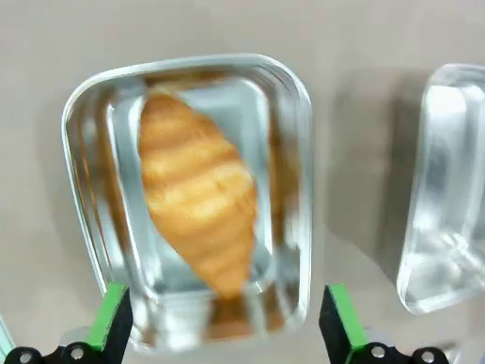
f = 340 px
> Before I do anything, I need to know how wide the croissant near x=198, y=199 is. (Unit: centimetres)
Roughly 6.6 cm.
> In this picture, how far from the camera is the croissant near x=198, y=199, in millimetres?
Maybe 190 mm.
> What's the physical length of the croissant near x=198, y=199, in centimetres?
Approximately 11.9 cm.
